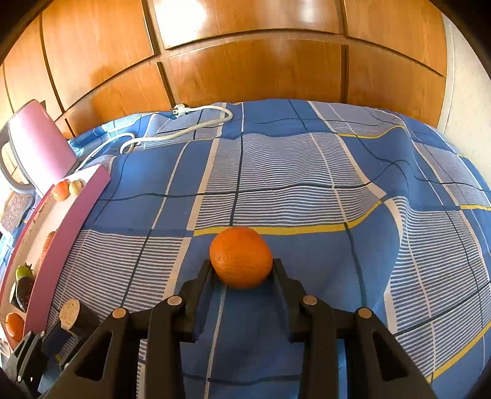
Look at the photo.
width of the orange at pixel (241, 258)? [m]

Around 0.034 m across.

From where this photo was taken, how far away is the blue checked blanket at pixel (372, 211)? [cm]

About 12.5 cm.

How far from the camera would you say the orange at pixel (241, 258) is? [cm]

Its depth is about 10.3 cm.

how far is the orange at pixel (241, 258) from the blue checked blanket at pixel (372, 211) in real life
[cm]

It comes to 11.1 cm.

